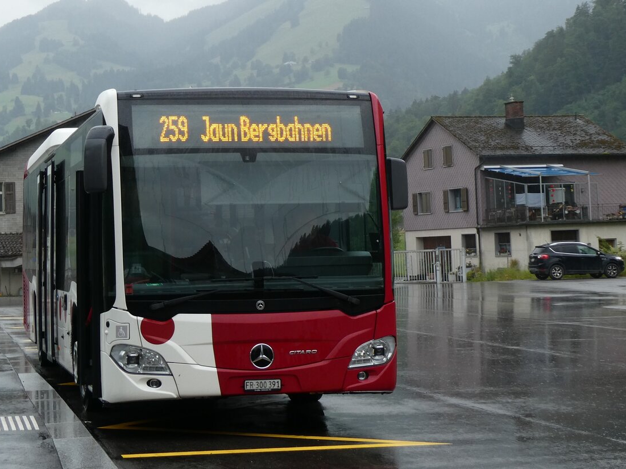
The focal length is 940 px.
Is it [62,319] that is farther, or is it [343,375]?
[62,319]

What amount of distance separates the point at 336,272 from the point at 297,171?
93 cm

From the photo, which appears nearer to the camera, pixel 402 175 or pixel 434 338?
pixel 402 175

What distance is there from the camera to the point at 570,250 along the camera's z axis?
4222 cm

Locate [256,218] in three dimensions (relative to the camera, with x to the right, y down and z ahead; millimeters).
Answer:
(-472, -136, 7888)

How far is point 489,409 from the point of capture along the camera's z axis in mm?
9362

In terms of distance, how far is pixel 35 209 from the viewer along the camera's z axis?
13323 mm

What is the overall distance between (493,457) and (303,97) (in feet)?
11.5

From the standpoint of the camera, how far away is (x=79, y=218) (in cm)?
868

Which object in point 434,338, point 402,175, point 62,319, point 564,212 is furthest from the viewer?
point 564,212

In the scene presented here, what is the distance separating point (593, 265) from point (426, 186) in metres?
25.1

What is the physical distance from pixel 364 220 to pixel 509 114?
5687cm

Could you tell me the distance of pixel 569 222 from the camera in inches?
2122

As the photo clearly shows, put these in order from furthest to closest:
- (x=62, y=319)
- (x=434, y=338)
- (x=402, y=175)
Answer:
(x=434, y=338), (x=62, y=319), (x=402, y=175)

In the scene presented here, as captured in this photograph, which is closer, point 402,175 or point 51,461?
point 51,461

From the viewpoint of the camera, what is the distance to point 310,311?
7.84 m

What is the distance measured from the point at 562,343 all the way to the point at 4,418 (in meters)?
10.0

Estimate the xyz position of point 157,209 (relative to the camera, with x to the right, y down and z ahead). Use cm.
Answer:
(-129, -21, 781)

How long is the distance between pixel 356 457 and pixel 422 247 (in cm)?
6086

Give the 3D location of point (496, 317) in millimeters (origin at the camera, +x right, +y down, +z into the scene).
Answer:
(4410, 1993, 22629)

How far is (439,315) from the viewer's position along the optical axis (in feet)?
78.5

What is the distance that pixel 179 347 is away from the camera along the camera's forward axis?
25.0 feet

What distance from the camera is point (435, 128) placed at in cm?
6516
